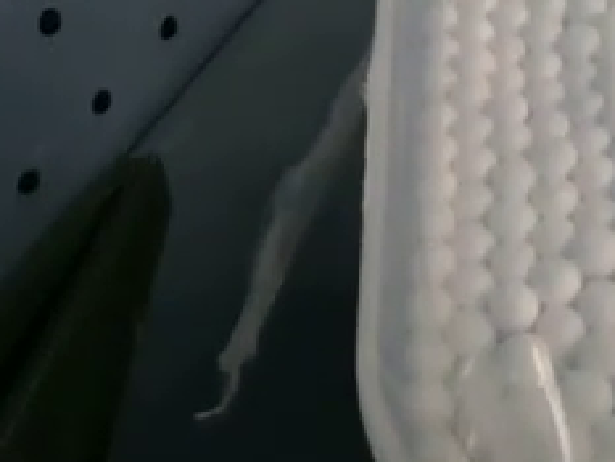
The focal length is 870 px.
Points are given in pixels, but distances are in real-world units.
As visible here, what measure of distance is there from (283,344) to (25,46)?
0.08 meters

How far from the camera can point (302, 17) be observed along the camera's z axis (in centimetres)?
23.2

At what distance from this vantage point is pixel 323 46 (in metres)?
0.23

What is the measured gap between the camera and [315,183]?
0.670 ft

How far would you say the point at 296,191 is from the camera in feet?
0.67

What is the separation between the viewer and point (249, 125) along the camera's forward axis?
0.22 metres

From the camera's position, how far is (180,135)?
0.22 m

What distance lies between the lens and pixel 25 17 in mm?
185

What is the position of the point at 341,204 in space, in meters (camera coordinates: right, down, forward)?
(0.008, -0.006, 0.199)

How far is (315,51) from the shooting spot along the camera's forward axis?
0.23m

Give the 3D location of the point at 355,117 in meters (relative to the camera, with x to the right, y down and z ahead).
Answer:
(0.012, -0.027, 0.210)

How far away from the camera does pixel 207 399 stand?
0.18 metres

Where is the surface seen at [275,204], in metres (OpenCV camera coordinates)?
(-0.006, -0.006, 0.204)

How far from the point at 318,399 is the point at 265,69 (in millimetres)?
90
